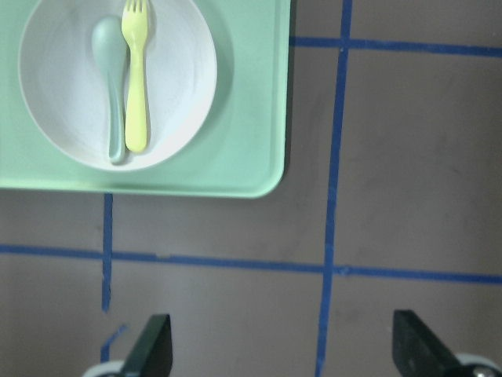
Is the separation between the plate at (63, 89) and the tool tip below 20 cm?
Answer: no
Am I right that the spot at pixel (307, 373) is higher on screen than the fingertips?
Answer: no
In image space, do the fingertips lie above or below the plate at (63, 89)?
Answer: below
